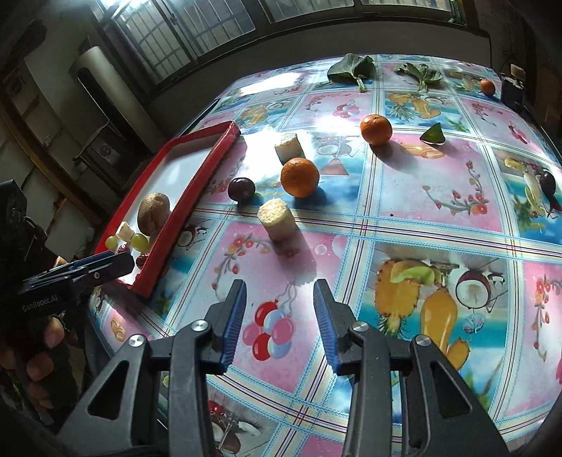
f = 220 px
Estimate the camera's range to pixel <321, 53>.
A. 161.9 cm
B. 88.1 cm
B
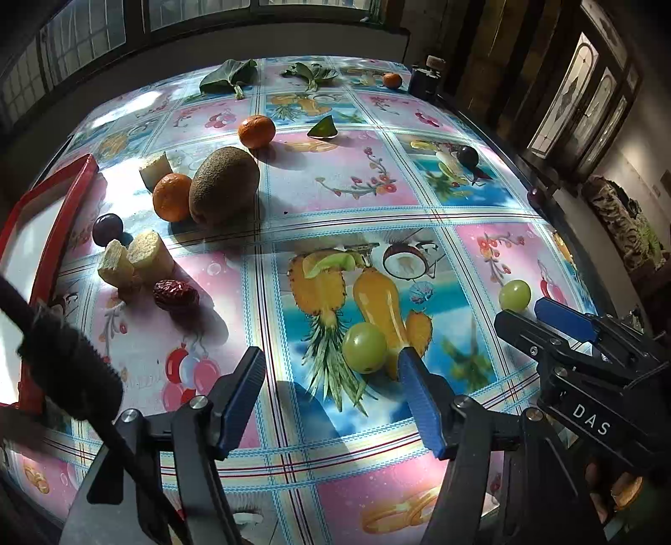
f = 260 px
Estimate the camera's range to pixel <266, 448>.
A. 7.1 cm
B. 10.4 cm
B
